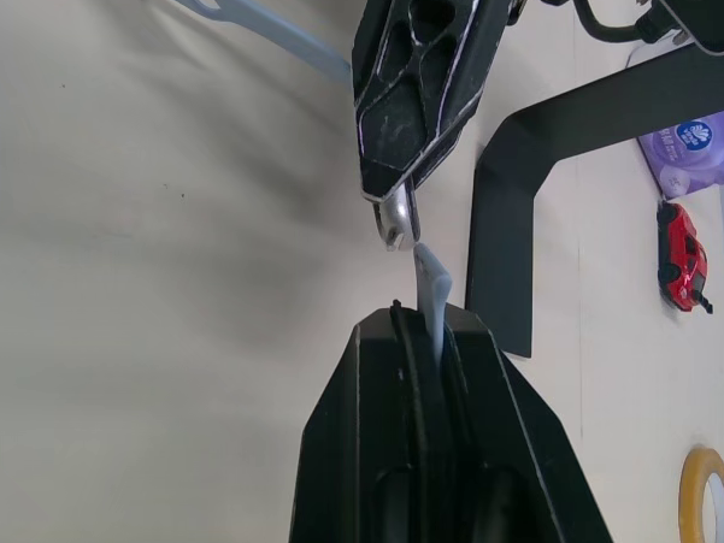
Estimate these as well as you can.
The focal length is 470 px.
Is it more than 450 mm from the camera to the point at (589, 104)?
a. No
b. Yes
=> a
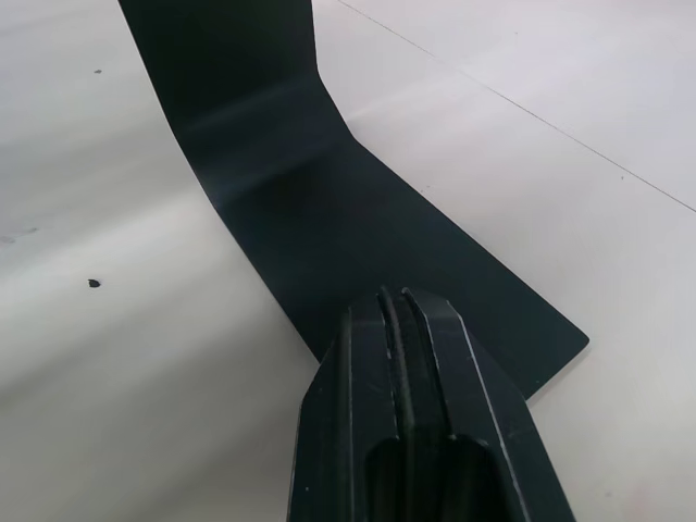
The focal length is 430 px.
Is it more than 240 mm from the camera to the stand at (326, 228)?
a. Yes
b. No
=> b
